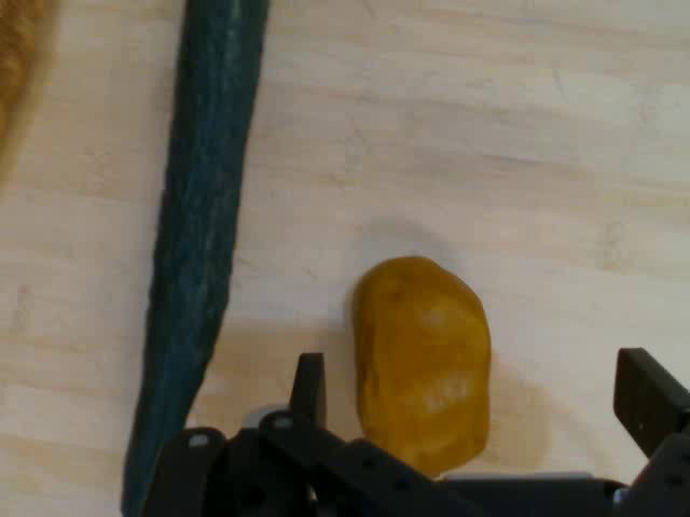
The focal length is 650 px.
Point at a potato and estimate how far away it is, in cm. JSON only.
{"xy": [423, 341], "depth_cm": 26.6}
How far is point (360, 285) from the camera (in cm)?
29.3
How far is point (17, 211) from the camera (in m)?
0.330
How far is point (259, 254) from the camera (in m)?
0.322
